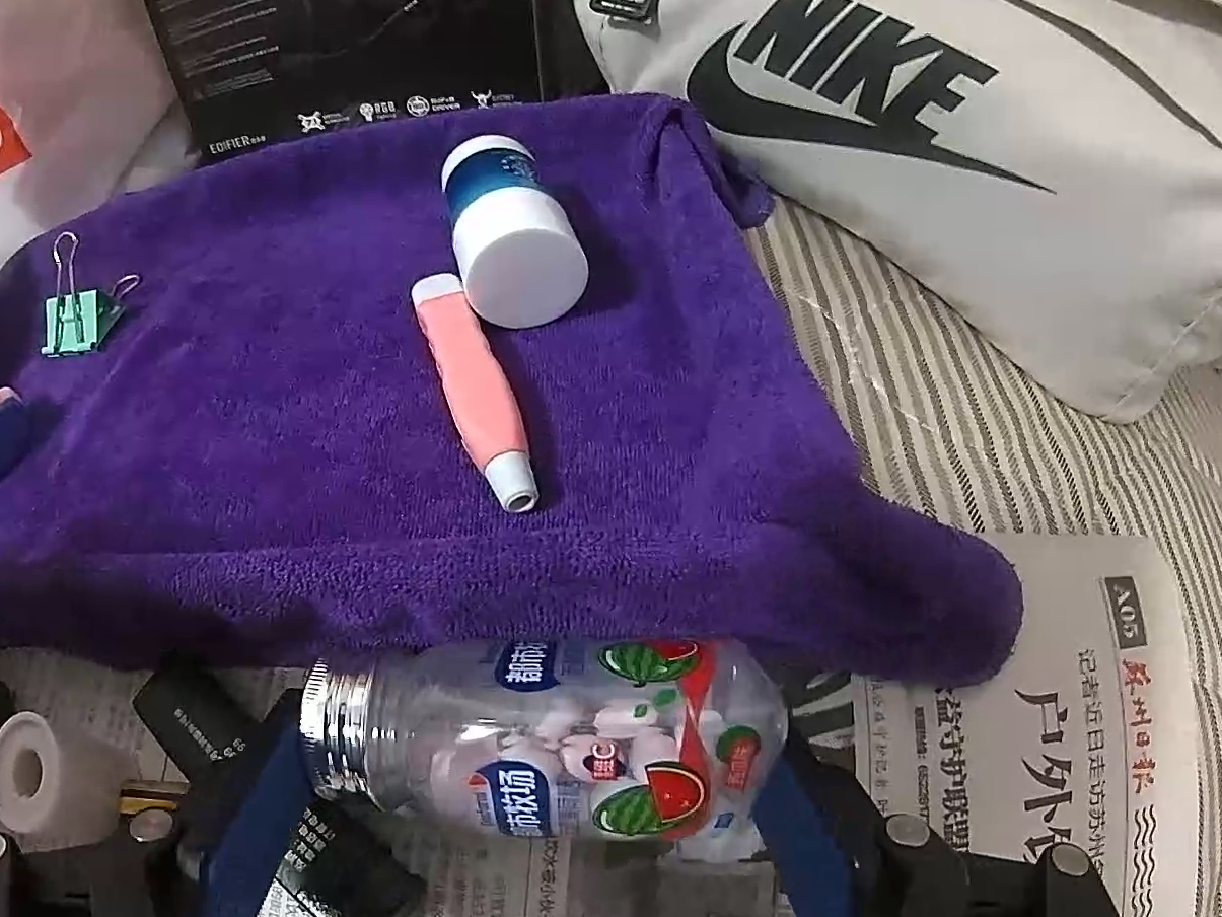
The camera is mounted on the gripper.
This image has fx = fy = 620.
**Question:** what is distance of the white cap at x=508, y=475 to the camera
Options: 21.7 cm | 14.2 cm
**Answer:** 14.2 cm

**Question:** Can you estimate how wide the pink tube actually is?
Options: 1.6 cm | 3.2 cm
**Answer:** 1.6 cm

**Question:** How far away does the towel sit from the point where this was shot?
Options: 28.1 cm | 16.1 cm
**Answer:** 16.1 cm

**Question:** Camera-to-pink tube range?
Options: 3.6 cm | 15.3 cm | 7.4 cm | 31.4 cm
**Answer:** 15.3 cm

